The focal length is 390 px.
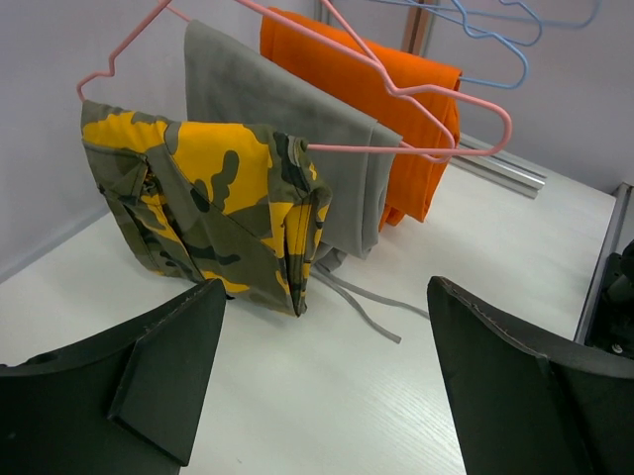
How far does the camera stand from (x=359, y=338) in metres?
0.526

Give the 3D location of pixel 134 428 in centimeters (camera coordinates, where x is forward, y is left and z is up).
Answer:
(8.2, 4.0, -4.1)

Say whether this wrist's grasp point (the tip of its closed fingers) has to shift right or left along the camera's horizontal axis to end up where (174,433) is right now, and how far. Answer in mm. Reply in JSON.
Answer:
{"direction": "left", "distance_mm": 41}

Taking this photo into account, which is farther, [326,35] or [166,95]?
[166,95]

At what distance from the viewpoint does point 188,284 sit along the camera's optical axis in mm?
562

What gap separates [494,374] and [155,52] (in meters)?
0.691

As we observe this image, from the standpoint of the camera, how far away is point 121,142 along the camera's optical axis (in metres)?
0.369

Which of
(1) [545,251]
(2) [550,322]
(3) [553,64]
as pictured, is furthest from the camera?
(3) [553,64]

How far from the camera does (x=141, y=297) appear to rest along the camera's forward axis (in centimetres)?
54.6

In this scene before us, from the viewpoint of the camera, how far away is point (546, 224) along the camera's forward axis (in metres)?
0.681

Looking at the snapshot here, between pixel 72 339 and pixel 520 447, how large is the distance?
567 mm

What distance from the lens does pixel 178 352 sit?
106 millimetres

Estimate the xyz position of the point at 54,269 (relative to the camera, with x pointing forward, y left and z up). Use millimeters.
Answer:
(567, 395, -47)

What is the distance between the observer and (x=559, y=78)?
2.302 feet

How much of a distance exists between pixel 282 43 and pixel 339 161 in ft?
0.742

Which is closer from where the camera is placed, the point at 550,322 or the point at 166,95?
the point at 550,322

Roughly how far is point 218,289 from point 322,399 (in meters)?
0.377

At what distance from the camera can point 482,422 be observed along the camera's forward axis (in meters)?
0.098

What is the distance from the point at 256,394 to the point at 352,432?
12.4 cm

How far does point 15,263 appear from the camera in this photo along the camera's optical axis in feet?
1.863

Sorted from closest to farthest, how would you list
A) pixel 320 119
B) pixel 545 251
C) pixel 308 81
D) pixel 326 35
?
pixel 320 119 → pixel 326 35 → pixel 308 81 → pixel 545 251

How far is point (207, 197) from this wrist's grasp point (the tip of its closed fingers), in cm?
24.7

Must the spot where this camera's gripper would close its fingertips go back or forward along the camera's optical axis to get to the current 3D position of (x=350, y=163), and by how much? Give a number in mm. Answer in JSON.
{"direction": "forward", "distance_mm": 231}

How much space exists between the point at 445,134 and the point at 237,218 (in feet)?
0.837

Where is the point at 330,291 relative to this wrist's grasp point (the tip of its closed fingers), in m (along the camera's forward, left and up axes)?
(0.422, -0.011, -0.059)

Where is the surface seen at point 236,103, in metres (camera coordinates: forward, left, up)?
(0.437, 0.097, 0.152)

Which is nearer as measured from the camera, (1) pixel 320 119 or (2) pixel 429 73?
(1) pixel 320 119
